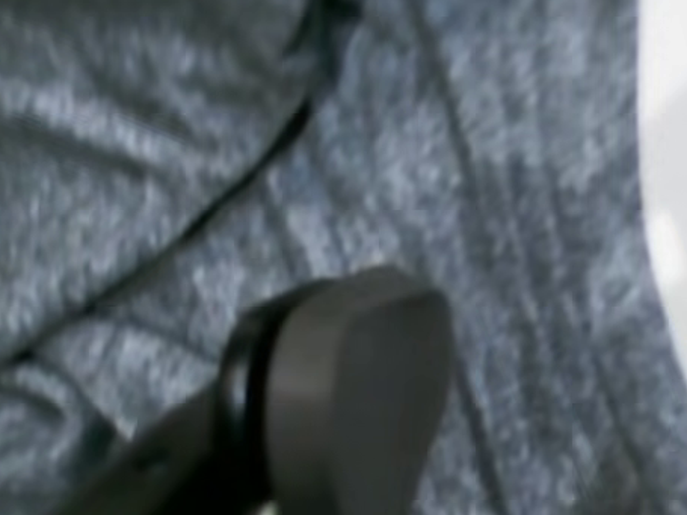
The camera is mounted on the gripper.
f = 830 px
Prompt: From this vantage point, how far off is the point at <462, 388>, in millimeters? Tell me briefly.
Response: Roughly 164 millimetres.

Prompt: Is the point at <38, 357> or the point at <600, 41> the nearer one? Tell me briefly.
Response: The point at <600, 41>, I think.

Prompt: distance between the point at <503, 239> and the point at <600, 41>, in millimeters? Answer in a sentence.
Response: My estimate is 41 millimetres.

